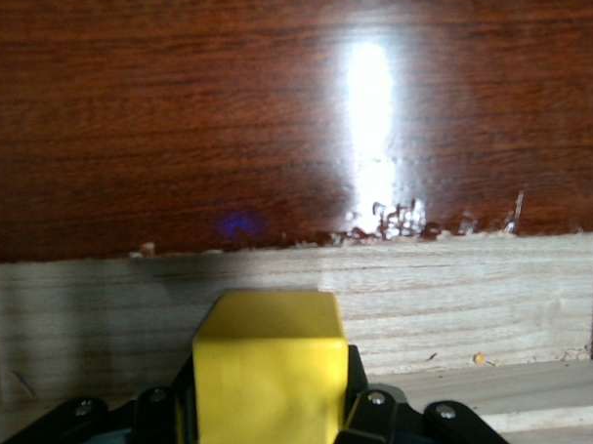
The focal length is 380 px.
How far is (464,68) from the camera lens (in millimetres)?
91

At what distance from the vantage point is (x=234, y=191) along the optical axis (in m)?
0.088

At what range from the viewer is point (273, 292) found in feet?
0.551

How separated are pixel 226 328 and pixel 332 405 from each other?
1.70 inches

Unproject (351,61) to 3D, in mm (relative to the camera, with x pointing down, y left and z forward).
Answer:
(-37, -13, 88)

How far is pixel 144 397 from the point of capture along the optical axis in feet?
0.372

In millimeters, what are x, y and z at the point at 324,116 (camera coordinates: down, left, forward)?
(-25, -7, 89)

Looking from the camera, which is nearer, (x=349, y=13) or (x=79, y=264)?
(x=349, y=13)

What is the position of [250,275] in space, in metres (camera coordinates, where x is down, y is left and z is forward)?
(0.025, 0.021, 0.178)

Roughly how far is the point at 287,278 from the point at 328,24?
0.118 meters

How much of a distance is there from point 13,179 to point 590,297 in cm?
24.8

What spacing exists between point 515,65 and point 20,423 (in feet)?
0.729

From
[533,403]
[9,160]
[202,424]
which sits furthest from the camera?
[533,403]

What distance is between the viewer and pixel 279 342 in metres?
0.120

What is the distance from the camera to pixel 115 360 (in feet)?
0.575

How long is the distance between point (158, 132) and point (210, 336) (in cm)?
6.8

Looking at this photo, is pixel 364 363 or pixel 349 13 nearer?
pixel 349 13

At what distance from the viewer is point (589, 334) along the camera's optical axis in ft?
0.638

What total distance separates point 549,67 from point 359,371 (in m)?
0.107

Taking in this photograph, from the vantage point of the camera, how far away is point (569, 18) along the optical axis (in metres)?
0.093

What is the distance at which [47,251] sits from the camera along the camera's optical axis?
0.278ft

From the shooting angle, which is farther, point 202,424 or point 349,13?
point 202,424

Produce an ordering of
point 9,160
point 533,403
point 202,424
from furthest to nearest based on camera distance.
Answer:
point 533,403
point 202,424
point 9,160
